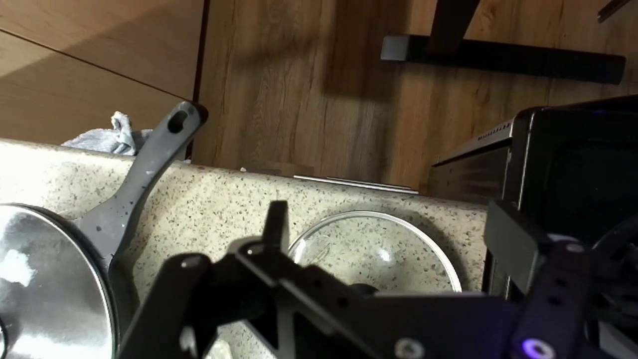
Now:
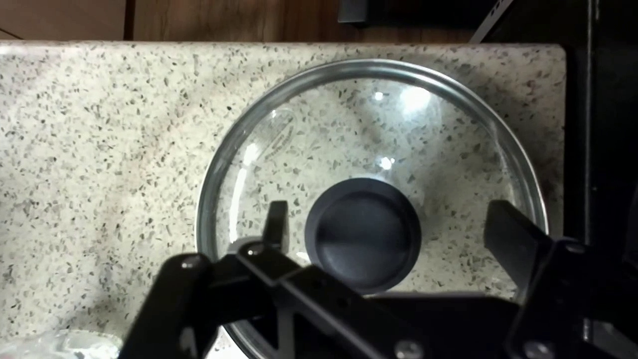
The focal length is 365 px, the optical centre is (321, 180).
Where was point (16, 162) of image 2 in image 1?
[173, 238]
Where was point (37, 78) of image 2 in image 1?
[187, 191]
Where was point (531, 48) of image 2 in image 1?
[471, 211]
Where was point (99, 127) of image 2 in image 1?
[221, 224]
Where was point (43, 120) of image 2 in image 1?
[189, 216]
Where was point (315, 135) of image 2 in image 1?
[342, 246]
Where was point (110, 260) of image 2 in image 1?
hidden
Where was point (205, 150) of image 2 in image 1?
hidden
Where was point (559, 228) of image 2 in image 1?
hidden
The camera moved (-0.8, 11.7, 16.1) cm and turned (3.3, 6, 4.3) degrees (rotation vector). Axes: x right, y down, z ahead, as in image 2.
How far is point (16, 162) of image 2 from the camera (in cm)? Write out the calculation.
Same point in image 1: (173, 238)
Lens distortion: small
Without the rotation = (173, 238) rotated by (-3.3, -6, -4.3) degrees = (130, 276)
Parallax in x = 130 − 16 = 114 px
Pixels from centre = 130 − 321 = -191 px
Depth = (focal length × move right − pixels from centre × move ahead) ÷ parallax = (365 × (-0.8) − (-191) × 16.1) ÷ 114 = (-292 − (-3075.1)) ÷ 114 = 2783.1 ÷ 114 = 24.4 cm
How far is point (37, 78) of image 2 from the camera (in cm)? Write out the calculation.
Same point in image 1: (187, 191)
Lens distortion: small
Without the rotation = (187, 191) rotated by (-3.3, -6, -4.3) degrees = (143, 225)
Parallax in y = 225 − 78 = 147 px
Pixels from centre = 225 − 180 = 45 px
Depth = (focal length × move down − pixels from centre × move ahead) ÷ parallax = (365 × 11.7 − 45 × 16.1) ÷ 147 = (4270.5 − 724.5) ÷ 147 = 3546 ÷ 147 = 24.1 cm
